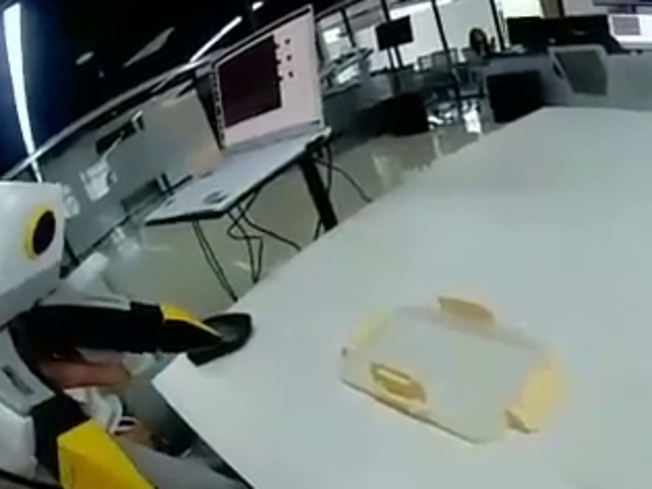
Input: Could you estimate how far the spot at <425, 67> is from the camera? In centimeters, please. Just the number.
Output: 525.9
Input: For the spot at <564, 112> and the spot at <537, 179>, whose distance to the camera is larger?
Output: spot at <564, 112>
Input: Depth estimate for the spot at <429, 40>, please. In centimeters, please. Just the number.
Output: 528.0
Input: Checking: how far is the spot at <123, 108> from my camera right now? In centimeters, please. Just the number.
Output: 535.4
Input: Please tell me whether the spot at <367, 440> or the spot at <330, 371> is farther from the camera.
Output: spot at <330, 371>
Input: Any idea how far the spot at <330, 371> is from the spot at <537, 179>? In centimeters, please. Just the number.
Output: 46.5
Input: What is the Euclidean distance between the spot at <425, 67> and the spot at <429, 40>? In centimeters, please. Just the number.
Output: 43.5
